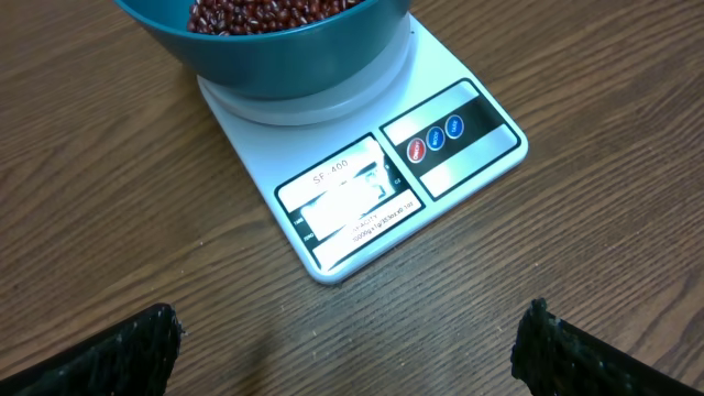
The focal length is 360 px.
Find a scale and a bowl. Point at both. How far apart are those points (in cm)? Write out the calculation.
Scale: at (370, 153), depth ≈ 21.1 cm
Bowl: at (287, 64), depth ≈ 15.9 cm
Gap in the image plane ≈ 5.1 cm
Depth gap = 21.1 - 15.9 = 5.2 cm
Total distance = √(gap in the image plane² + depth gap²) = √(5.1² + 5.2²) = 7.3 cm
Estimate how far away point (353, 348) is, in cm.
18.9
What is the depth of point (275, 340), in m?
0.19
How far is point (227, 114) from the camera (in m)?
0.23
